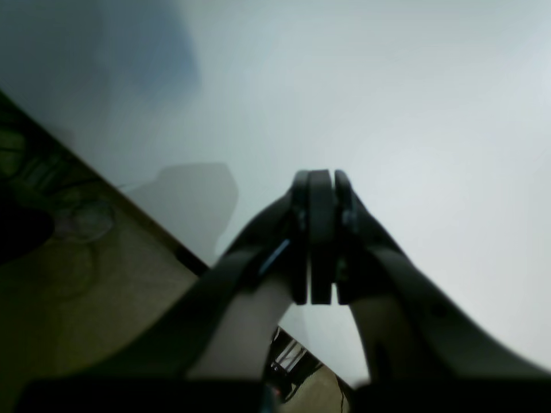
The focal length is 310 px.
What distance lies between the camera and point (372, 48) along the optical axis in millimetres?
198

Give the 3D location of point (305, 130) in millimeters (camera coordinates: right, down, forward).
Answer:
(20, -49, 200)

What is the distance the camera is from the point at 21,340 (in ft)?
2.950

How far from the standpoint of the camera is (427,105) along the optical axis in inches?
7.89

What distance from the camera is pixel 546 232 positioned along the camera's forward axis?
0.206m

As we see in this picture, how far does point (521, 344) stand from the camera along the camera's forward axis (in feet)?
0.693

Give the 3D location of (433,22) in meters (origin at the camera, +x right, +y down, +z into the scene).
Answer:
(0.106, -0.125, 0.198)

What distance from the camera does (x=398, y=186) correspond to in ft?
0.667

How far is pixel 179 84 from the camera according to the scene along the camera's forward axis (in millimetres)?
197

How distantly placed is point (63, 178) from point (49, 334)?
43.5cm

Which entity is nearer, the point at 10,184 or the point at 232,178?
the point at 232,178

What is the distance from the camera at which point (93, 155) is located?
0.647ft

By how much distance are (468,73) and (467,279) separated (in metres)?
0.146

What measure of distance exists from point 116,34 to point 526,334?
344 mm

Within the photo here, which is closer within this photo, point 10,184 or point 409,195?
point 409,195

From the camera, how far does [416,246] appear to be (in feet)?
0.676

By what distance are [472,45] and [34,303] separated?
42.89 inches

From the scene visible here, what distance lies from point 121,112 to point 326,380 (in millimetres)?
992

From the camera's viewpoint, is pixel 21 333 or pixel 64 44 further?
pixel 21 333

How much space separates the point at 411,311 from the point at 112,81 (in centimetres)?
20.5

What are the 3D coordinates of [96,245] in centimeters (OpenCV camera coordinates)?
(-46.1, 10.4, 88.3)
